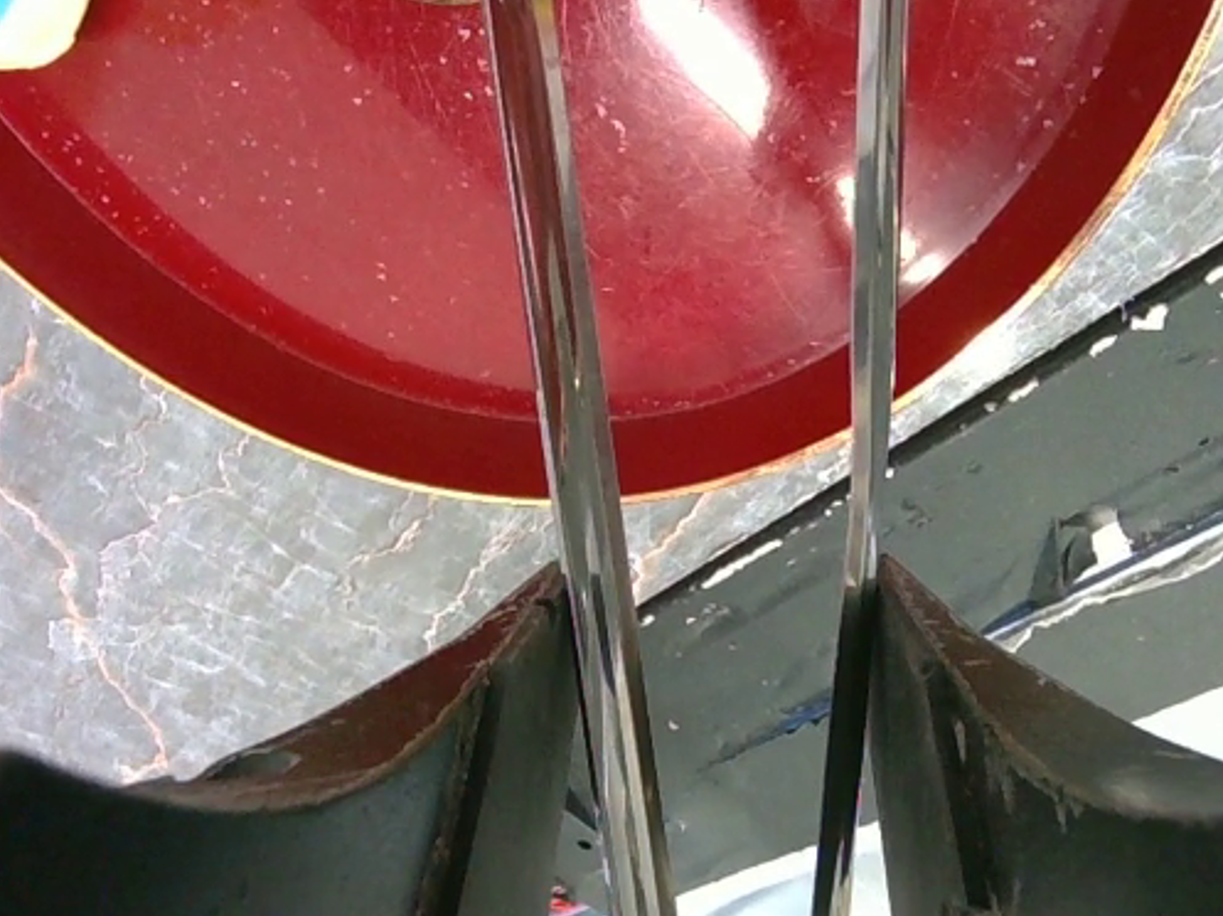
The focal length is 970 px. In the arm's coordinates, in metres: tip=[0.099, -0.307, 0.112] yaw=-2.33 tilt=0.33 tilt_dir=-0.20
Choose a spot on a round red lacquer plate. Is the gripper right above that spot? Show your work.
Round red lacquer plate: at (252, 180)
Spot straight below the gripper: (797, 313)
Offset right in the picture ≈ -0.136 m
Offset up in the picture ≈ 0.025 m
Picture right, in the arm's axes = (cos(yaw), sin(yaw)) = (cos(-2.33), sin(-2.33)) = (-0.688, -0.725)
Picture up, in the arm's axes = (-sin(yaw), cos(yaw)) = (0.725, -0.688)
Move = offset right * picture right + offset up * picture up = -0.136 * (-0.688, -0.725) + 0.025 * (0.725, -0.688) = (0.112, 0.081) m
Goal = tip + move = (0.099, -0.307) + (0.112, 0.081) = (0.211, -0.226) m
Length of the move = sqrt(0.112^2 + 0.081^2) = 0.138 m
Lined up (within 0.02 m)? 0.138 >= 0.02, so no
